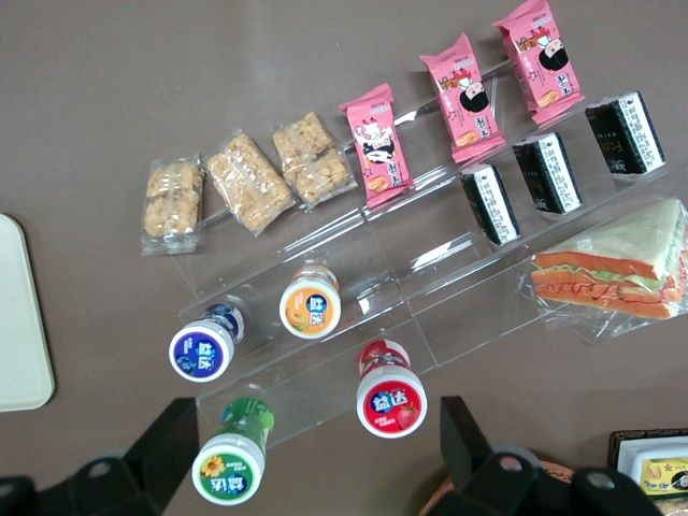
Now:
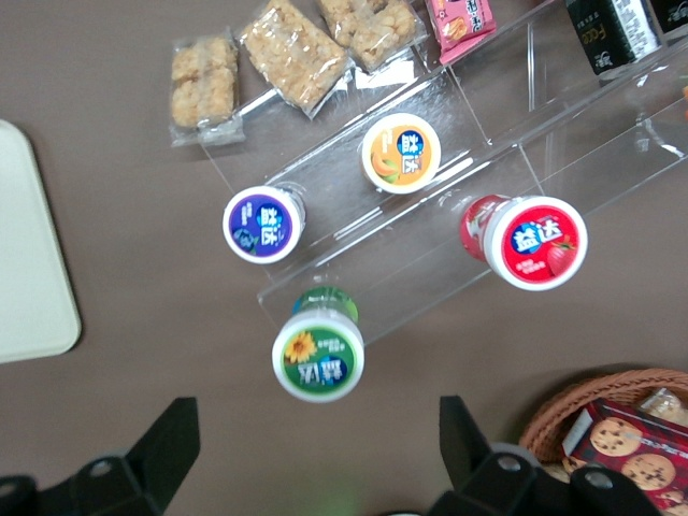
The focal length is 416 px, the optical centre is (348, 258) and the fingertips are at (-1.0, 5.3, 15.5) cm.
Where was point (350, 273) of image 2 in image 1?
[272, 386]
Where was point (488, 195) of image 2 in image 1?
[380, 339]
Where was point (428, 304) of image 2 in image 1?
[331, 415]
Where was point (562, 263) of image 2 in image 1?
[408, 421]
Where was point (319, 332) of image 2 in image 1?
[227, 457]
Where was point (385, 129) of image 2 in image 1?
[298, 291]
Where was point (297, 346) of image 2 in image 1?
[210, 465]
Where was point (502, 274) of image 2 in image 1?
[364, 425]
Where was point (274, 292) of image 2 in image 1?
[210, 397]
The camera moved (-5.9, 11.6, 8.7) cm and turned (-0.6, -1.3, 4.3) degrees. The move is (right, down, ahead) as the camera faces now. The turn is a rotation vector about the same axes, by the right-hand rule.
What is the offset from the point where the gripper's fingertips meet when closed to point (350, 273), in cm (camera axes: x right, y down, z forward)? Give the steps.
Same point in image 1: (272, 386)
Lens distortion: small
With the camera's turn undone = (272, 386) rotated by (0.6, 1.3, -4.3) degrees = (291, 386)
Disparity in y = 386 - 273 = 113 px
Pixels from centre = 386 - 258 = 128 px
Depth = (focal length × move down - pixels from centre × move ahead) / disparity = (416 × 11.6 - 128 × 8.7) / 113 = (4825.6 - 1113.6) / 113 = 3712 / 113 = 32.8 cm
Right of the camera = (x - centre x) × depth / focal length = (350 - 348) × 32.8 / 416 = 0.2 cm
Down from the camera = (y - centre y) × depth / focal length = (273 - 258) × 32.8 / 416 = 1.2 cm
Offset = (right, down, depth) - fingertips = (0.2, 1.2, 32.8) - (-1.0, 5.3, 15.5) = (1.2, -4.1, 17.3) cm
Would the fingertips close on that exact spot? no
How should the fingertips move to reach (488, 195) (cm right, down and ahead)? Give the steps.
Same point in image 1: (380, 339)
Lens distortion: small
With the camera's turn undone = (380, 339) rotated by (0.6, 1.3, -4.3) degrees = (395, 332)
Disparity in y = 332 - 195 = 137 px
Pixels from centre = 332 - 258 = 74 px
Depth = (focal length × move down - pixels from centre × move ahead) / disparity = (416 × 11.6 - 74 × 8.7) / 137 = (4825.6 - 643.8) / 137 = 4181.8 / 137 = 30.5 cm
Right of the camera = (x - centre x) × depth / focal length = (488 - 348) × 30.5 / 416 = 10.3 cm
Down from the camera = (y - centre y) × depth / focal length = (195 - 258) × 30.5 / 416 = -4.6 cm
Offset = (right, down, depth) - fingertips = (10.3, -4.6, 30.5) - (-1.0, 5.3, 15.5) = (11.3, -9.9, 15.0) cm
Would the fingertips close on that exact spot? no
